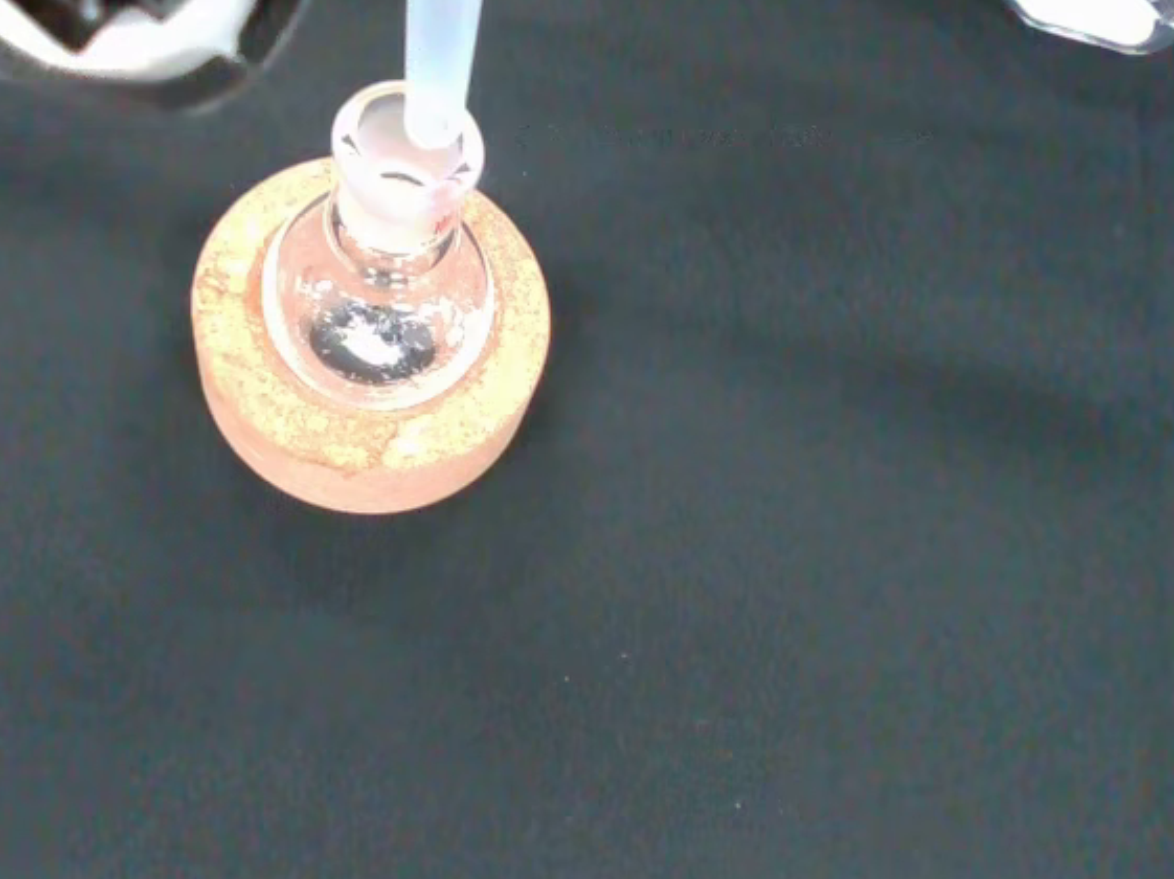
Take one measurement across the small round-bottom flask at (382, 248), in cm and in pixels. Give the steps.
Physical span ≈ 4.5 cm
Opposite edges: (304, 209), (493, 304)
Apparent span = √((493 - 304)² + (304 - 209)²) = 212 px
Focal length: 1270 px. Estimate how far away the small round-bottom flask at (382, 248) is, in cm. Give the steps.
Depth = focal length · physical span / apparent span = 1270 · 4.5 / 212 = 27.0 cm
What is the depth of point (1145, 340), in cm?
35.5
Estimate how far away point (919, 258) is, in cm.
35.0
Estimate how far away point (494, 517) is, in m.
0.301
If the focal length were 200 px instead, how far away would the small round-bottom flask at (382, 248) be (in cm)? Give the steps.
Depth = focal length · physical span / apparent span = 200 · 4.5 / 212 = 4.2 cm
